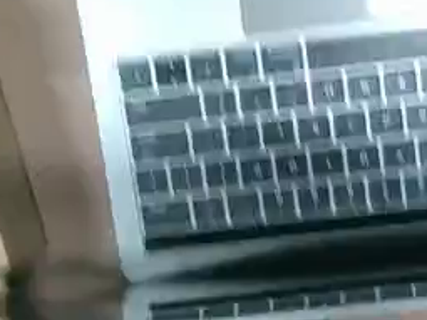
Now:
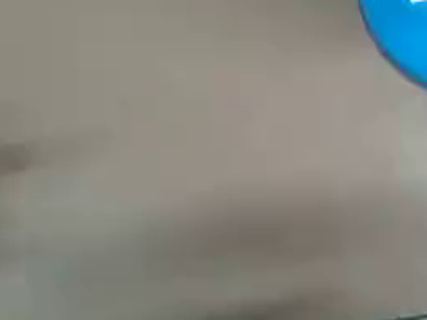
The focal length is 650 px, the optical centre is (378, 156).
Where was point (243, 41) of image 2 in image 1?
out of view
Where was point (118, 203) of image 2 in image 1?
out of view
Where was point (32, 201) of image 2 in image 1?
out of view
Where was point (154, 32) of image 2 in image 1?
out of view
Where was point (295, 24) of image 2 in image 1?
out of view
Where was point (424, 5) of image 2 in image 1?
out of view
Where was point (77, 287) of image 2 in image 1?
out of view
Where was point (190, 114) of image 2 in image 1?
out of view
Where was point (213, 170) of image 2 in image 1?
out of view
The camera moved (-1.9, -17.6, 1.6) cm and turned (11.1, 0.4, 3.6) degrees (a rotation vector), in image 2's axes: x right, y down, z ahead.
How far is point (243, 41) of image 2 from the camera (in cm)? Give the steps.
Match in image 1: out of view, so can't triangulate
Estimated depth ~ 34.3 cm
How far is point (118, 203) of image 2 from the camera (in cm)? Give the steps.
Match in image 1: out of view, so can't triangulate
Estimated depth ~ 33.8 cm
